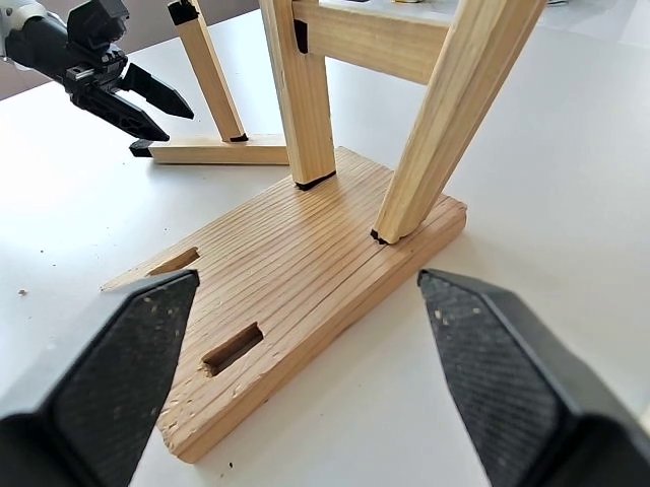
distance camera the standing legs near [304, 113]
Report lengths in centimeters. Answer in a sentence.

In this image, the depth of the standing legs near [304, 113] is roughly 21.9 centimeters.

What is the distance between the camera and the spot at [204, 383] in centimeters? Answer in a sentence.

The estimated depth of the spot at [204, 383] from the camera is 16.0 centimeters.

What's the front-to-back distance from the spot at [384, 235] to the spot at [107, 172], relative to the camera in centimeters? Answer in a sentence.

The distance from the camera to the spot at [107, 172] minus the distance to the spot at [384, 235] comes out to 15.1 centimeters.

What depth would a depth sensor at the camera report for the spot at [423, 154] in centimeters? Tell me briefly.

The camera depth at the spot at [423, 154] is 15.2 centimeters.

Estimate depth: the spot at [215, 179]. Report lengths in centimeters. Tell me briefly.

The spot at [215, 179] sits 31.9 centimeters from the camera.

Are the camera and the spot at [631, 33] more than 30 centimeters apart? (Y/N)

Y

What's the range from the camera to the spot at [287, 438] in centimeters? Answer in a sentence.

Seen from the camera, the spot at [287, 438] lies at a depth of 16.0 centimeters.

